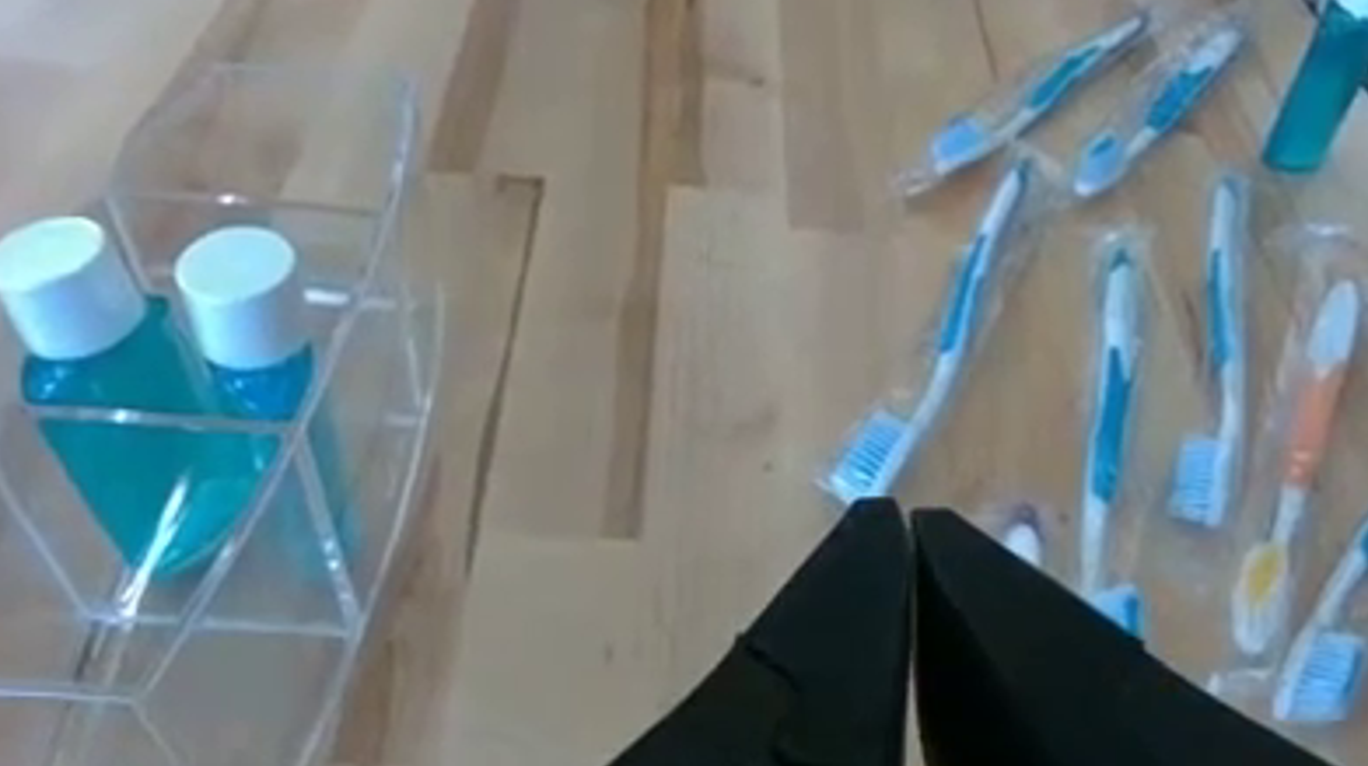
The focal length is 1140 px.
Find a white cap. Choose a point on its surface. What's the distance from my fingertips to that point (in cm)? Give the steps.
Where the fingertips would meet: pixel (908, 551), depth: about 11.0 cm
White cap: pixel (75, 306), depth: about 22.1 cm
Ahead = object depth - fingertip depth = 22.1 - 11.0 = 11.1 cm
Right of the fingertips: about -15.3 cm
Down from the fingertips: about -2.8 cm
Straight-line distance = sqrt(ahead^2 + right^2 + down^2) = sqrt(11.1^2 + (-15.3)^2 + (-2.8)^2) = 19.1 cm
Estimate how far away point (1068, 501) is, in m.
0.328
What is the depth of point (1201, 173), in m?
0.457
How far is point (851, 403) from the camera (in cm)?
34.8
